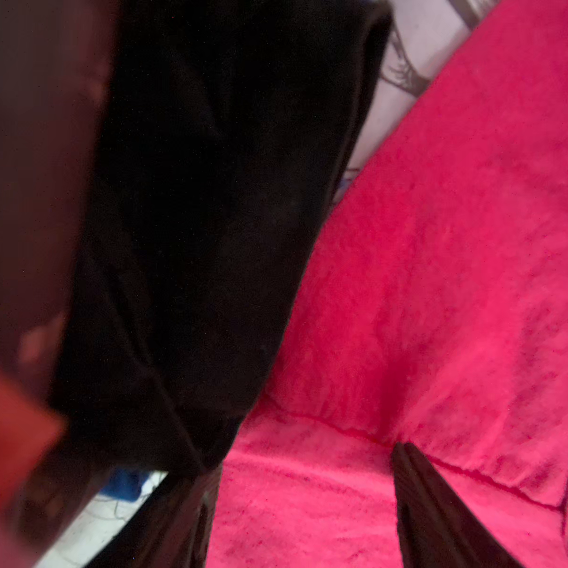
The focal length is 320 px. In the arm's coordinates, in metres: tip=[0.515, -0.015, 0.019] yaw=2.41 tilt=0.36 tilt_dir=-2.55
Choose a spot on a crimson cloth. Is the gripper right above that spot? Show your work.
Crimson cloth: pixel (534, 320)
Going straight down, the gripper lands at: (308, 457)
Error right in the picture ≈ 0.068 m
Error up in the picture ≈ 0.038 m
Picture right, in the arm's axes = (cos(yaw), sin(yaw)) = (cos(2.41), sin(2.41)) = (-0.744, 0.668)
Picture up, in the arm's axes = (-sin(yaw), cos(yaw)) = (-0.668, -0.744)
Move = error right * picture right + error up * picture up = 0.068 * (-0.744, 0.668) + 0.038 * (-0.668, -0.744) = (-0.076, 0.017) m
Target = tip + move = (0.515, -0.015) + (-0.076, 0.017) = (0.439, 0.002) m
Length of the move = sqrt((-0.076)^2 + 0.017^2) = 0.078 m
Lined up (within 0.02 m)? 0.078 >= 0.02, so no
